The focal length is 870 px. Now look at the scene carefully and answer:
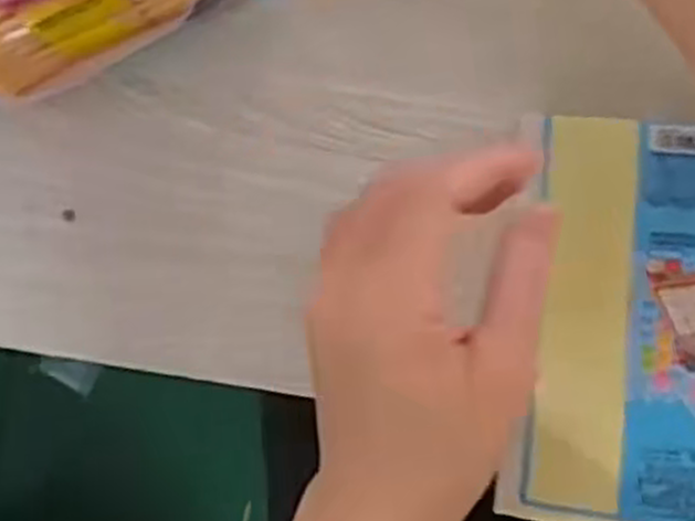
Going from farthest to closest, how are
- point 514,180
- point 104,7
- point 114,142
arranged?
point 114,142, point 104,7, point 514,180

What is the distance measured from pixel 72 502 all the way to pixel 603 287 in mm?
867

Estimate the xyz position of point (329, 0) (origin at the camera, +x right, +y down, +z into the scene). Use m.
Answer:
(-0.008, -0.117, 0.382)

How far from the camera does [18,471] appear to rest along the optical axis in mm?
1100

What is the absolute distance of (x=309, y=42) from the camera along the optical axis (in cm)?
38.8

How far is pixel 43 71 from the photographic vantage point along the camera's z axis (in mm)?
383

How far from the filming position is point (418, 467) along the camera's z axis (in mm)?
285

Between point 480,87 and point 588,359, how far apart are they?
0.433 feet

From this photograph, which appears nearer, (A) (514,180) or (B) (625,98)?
(A) (514,180)

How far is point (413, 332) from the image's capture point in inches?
10.22

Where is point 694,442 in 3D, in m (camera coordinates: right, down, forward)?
(0.144, 0.075, 0.363)

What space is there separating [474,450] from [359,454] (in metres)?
0.037

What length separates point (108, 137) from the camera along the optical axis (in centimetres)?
43.5

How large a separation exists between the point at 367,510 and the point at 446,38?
0.212 meters

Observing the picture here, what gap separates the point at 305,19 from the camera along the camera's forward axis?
1.259 ft

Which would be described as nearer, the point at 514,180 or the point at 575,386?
the point at 514,180

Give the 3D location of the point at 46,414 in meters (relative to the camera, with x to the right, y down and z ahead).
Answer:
(-0.349, 0.175, 1.096)

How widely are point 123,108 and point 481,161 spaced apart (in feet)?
0.690

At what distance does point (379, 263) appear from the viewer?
0.863ft

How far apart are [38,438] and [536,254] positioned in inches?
36.93

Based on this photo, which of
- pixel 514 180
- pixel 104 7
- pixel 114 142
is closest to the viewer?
pixel 514 180

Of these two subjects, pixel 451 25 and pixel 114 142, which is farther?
pixel 114 142

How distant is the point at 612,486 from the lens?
372mm
